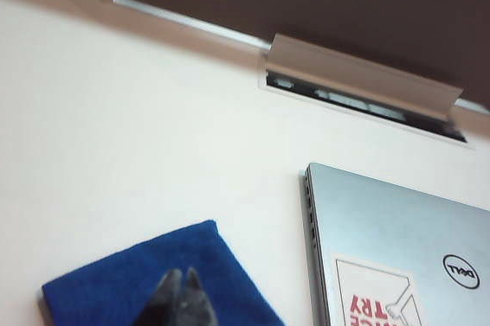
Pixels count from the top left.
Should you shift left or right to be lined up with the sticker at x=374, y=303? -> right
Distance from the jaw tips to the sticker at x=374, y=303 along the approach axis? -> 174 mm
Before grasping, in my camera's picture, do I need to go up or down to point straight at the sticker at x=374, y=303? -> down
